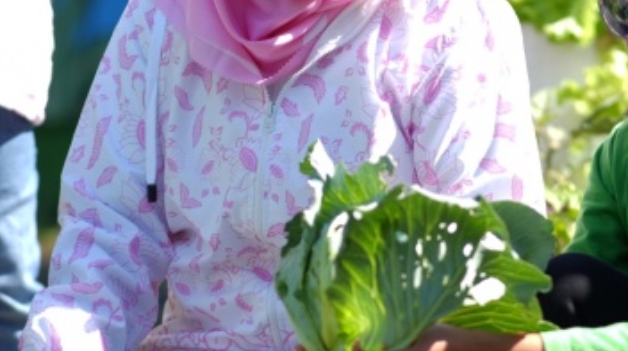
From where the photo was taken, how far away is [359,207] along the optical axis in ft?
12.6

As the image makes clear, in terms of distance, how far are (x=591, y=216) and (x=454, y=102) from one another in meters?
0.26

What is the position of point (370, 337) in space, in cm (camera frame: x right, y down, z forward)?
(6, 18, 397)

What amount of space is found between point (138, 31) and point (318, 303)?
1.61 metres

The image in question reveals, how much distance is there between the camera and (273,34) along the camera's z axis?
5.34 metres

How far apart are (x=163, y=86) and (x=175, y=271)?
0.29 m

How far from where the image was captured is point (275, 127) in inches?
207

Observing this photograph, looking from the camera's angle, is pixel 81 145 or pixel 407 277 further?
pixel 81 145

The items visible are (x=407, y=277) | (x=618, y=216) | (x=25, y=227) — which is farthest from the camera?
(x=25, y=227)

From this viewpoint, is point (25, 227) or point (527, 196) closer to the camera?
point (527, 196)

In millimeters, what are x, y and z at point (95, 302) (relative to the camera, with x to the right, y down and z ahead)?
(-325, 189, 5194)

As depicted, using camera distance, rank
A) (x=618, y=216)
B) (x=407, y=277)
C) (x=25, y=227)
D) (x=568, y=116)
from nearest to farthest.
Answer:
(x=407, y=277), (x=618, y=216), (x=25, y=227), (x=568, y=116)

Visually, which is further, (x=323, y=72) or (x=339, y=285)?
(x=323, y=72)

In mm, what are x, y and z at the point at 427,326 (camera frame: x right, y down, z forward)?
(128, 172, 3944)

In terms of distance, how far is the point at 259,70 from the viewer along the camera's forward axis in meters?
5.32

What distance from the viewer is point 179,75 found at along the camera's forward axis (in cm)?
545

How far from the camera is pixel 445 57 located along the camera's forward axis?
5.20 metres

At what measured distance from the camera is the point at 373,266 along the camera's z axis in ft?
12.8

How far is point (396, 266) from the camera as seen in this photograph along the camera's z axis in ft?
12.8

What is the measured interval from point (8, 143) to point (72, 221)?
1163 mm

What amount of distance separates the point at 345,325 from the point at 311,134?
1208 mm

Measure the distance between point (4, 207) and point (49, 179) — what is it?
602cm

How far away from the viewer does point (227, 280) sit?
5344 millimetres
